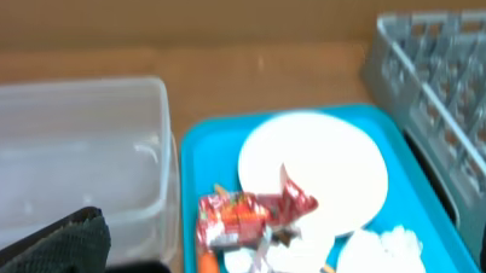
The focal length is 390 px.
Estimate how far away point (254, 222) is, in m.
0.421
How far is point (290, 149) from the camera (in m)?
0.474
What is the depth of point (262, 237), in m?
0.387
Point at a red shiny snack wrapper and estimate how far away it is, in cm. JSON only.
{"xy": [237, 214], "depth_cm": 42.8}
